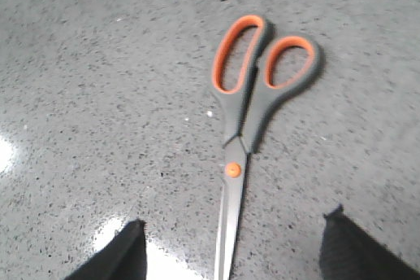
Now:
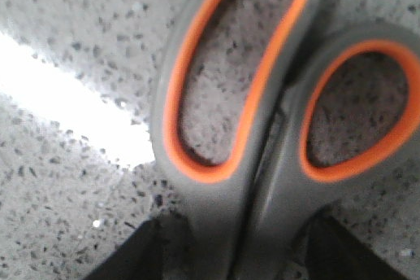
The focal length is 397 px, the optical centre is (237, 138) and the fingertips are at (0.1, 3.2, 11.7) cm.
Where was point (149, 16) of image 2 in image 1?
[205, 49]
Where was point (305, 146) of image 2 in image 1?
[267, 77]
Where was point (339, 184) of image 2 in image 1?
[281, 88]
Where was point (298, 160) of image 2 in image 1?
[265, 82]
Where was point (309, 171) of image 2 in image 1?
[269, 85]
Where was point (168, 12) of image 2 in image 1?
[211, 47]
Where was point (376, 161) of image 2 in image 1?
[297, 78]
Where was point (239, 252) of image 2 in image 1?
[242, 123]
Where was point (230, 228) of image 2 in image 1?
[238, 111]
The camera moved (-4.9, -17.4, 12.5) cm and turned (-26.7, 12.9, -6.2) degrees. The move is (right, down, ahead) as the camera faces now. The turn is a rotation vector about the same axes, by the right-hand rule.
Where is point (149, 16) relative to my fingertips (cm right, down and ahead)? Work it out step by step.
In image 1: (205, 49)
Lens distortion: small
Without the rotation = (205, 49) rotated by (26.7, -12.9, 6.2) degrees = (114, -210)
Parallax in y = -210 - 16 = -226 px
Pixels from centre = -210 - 138 = -348 px
Depth = (focal length * move down - pixels from centre * move ahead) / parallax = (397 * (-17.4) - (-348) * 12.5) / (-226) = (-6907.8 - (-4350)) / (-226) = -2557.8 / (-226) = 11.3 cm
Right of the camera = (x - centre x) * depth / focal length = (149 - 237) * 11.3 / 397 = -2.5 cm
Down from the camera = (y - centre y) * depth / focal length = (16 - 138) * 11.3 / 397 = -3.5 cm
Offset = (right, down, depth) - fingertips = (-2.5, -3.5, 11.3) - (0.1, 3.2, 11.7) = (-2.6, -6.7, -0.4) cm
Between the fingers? no
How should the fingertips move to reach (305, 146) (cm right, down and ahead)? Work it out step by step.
In image 1: (267, 77)
Lens distortion: small
Without the rotation = (267, 77) rotated by (26.7, -12.9, 6.2) degrees = (192, -147)
Parallax in y = -147 - 146 = -293 px
Pixels from centre = -147 - 138 = -285 px
Depth = (focal length * move down - pixels from centre * move ahead) / parallax = (397 * (-17.4) - (-285) * 12.5) / (-293) = (-6907.8 - (-3562.5)) / (-293) = -3345.3 / (-293) = 11.4 cm
Right of the camera = (x - centre x) * depth / focal length = (305 - 237) * 11.4 / 397 = 2.0 cm
Down from the camera = (y - centre y) * depth / focal length = (146 - 138) * 11.4 / 397 = 0.2 cm
Offset = (right, down, depth) - fingertips = (2.0, 0.2, 11.4) - (0.1, 3.2, 11.7) = (1.9, -3.0, -0.3) cm
Between the fingers? no
